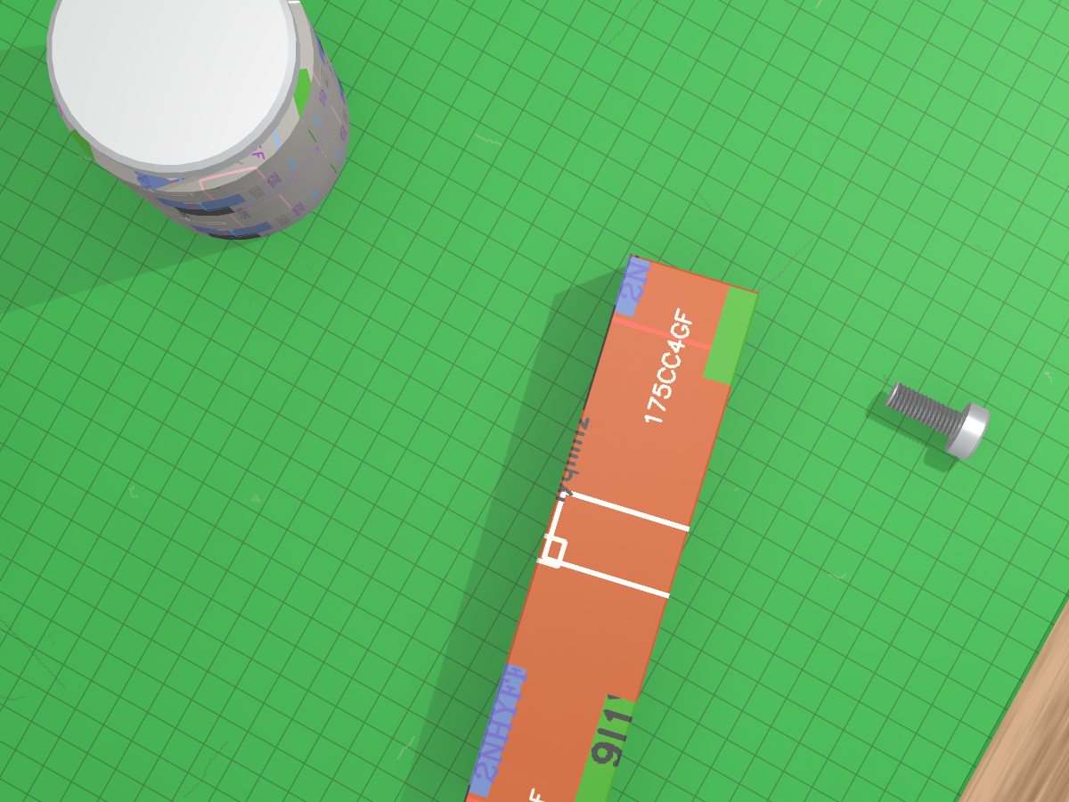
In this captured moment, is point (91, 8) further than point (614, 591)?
No

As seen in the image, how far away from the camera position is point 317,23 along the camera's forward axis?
2.647 feet

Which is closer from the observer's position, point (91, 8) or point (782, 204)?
point (91, 8)

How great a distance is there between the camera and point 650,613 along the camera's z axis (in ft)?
2.485

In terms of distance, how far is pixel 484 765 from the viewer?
2.479ft

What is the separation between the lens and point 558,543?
75.9cm

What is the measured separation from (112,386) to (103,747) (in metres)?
0.125

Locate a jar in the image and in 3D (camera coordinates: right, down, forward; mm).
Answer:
(203, 106), at (-95, -85, 660)

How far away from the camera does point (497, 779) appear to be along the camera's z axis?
755 mm

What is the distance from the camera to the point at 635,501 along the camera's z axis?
75.9 cm

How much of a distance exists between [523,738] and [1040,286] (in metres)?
0.239

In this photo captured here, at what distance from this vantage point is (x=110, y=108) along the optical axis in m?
0.660

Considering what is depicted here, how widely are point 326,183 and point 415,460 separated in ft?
0.331

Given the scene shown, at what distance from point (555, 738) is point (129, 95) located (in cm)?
25.3

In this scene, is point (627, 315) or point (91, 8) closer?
point (91, 8)

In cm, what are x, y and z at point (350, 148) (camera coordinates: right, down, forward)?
(-6.5, -8.9, 80.4)

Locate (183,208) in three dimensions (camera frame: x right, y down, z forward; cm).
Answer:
(-11.0, -6.0, 71.9)

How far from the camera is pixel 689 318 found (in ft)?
2.500
